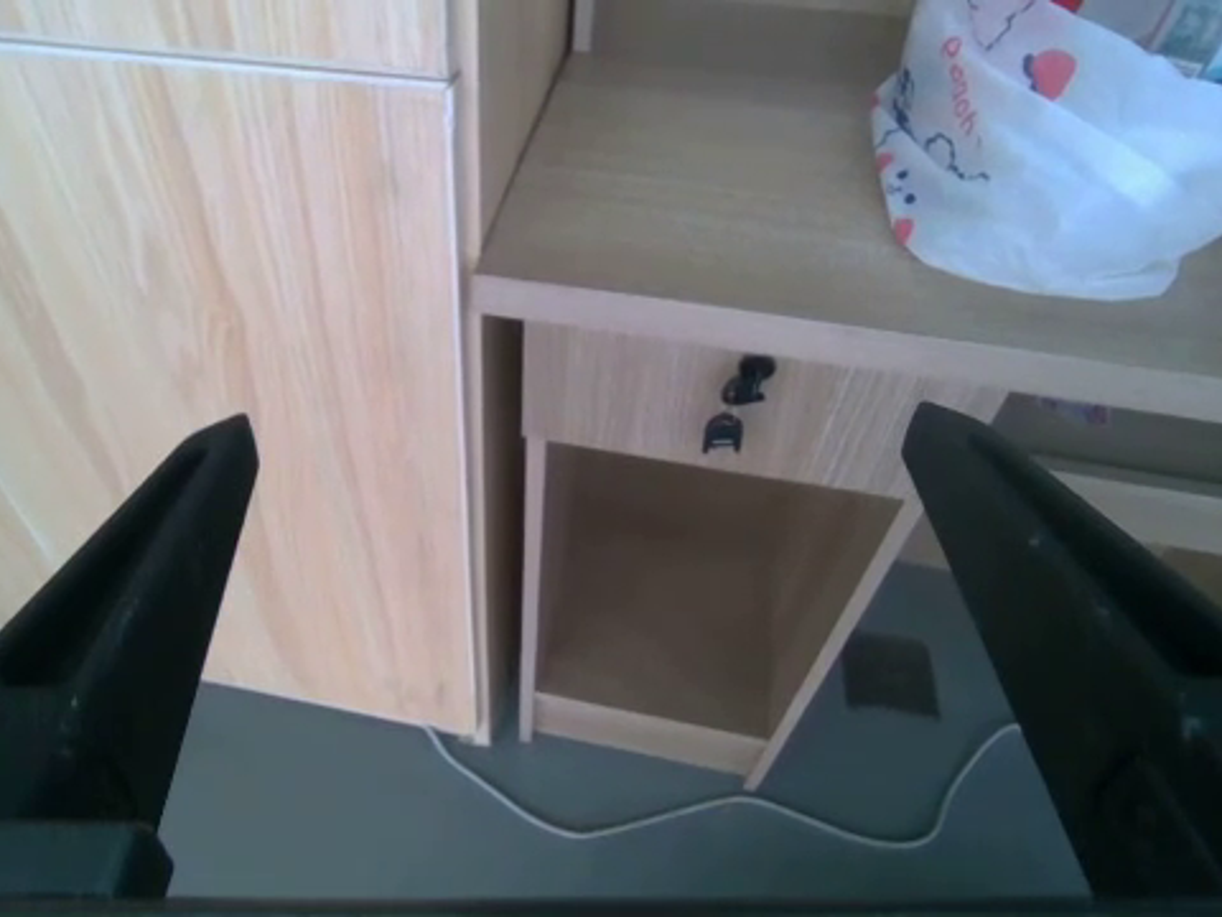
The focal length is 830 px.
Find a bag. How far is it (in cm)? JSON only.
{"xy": [1073, 161], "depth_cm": 42.3}
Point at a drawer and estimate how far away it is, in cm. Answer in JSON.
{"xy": [619, 390], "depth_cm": 54.1}
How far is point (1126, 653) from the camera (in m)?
0.08
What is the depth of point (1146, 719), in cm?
7.9
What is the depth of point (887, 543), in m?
0.62
